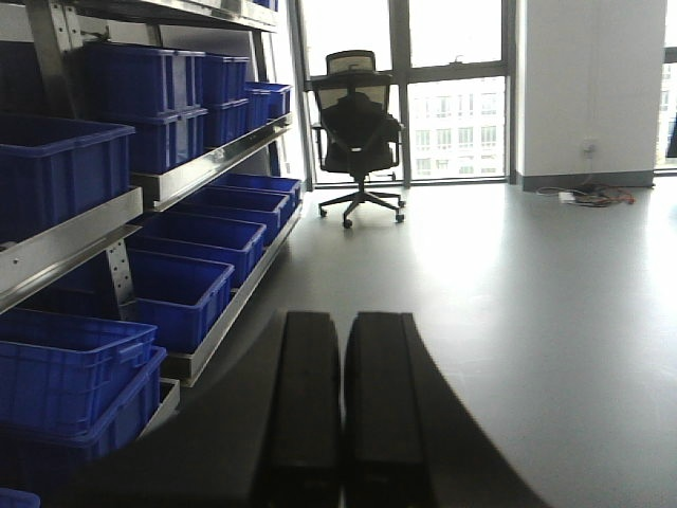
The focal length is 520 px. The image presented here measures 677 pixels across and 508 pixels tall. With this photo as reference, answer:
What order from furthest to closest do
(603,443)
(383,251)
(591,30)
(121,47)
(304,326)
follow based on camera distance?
1. (591,30)
2. (383,251)
3. (603,443)
4. (121,47)
5. (304,326)

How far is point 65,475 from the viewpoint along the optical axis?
0.999 meters

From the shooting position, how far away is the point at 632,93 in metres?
3.674

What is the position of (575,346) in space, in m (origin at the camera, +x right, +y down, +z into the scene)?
(0.883, 0.413, 1.863)

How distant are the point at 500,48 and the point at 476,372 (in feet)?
10.020

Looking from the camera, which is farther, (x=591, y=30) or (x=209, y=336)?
(x=591, y=30)

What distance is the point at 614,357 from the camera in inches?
70.22

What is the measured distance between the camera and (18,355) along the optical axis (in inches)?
39.59

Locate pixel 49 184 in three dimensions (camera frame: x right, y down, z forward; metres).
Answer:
(-0.496, -0.081, 0.939)

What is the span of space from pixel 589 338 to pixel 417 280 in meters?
0.819

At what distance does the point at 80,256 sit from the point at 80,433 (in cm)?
34.1

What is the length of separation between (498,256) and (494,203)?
1.038 metres

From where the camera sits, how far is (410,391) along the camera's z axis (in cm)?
8.9

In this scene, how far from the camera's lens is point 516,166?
4.116 m

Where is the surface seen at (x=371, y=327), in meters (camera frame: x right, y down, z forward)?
(0.009, 0.020, 0.108)

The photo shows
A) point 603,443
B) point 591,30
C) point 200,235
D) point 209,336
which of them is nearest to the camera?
point 603,443

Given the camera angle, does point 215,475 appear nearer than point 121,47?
Yes

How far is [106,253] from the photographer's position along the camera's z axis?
1361 millimetres

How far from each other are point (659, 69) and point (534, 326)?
8.642ft

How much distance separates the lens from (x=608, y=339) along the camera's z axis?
1892 millimetres

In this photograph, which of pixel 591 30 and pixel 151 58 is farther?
pixel 591 30

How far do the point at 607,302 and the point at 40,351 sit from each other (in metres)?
2.064

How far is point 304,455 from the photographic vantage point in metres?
0.078
